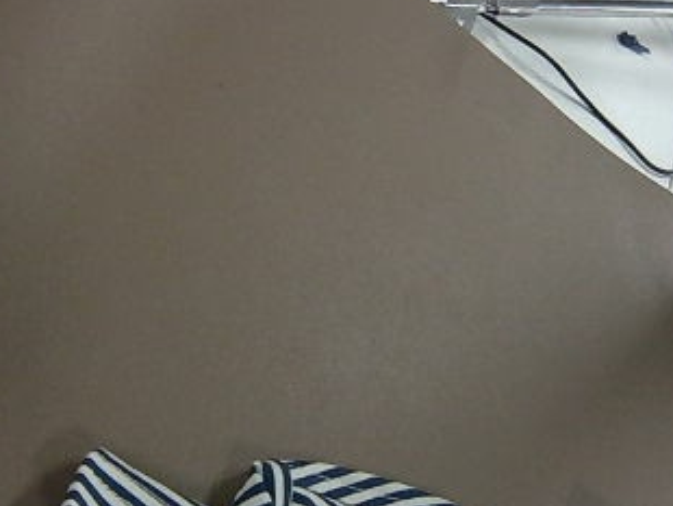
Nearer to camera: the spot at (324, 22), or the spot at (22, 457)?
spot at (22, 457)
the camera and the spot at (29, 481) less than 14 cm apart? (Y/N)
N
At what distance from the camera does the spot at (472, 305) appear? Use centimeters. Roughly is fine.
38
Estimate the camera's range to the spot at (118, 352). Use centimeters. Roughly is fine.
30
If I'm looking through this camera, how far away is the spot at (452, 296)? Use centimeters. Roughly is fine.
38
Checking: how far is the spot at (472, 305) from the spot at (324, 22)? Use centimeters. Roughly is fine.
13
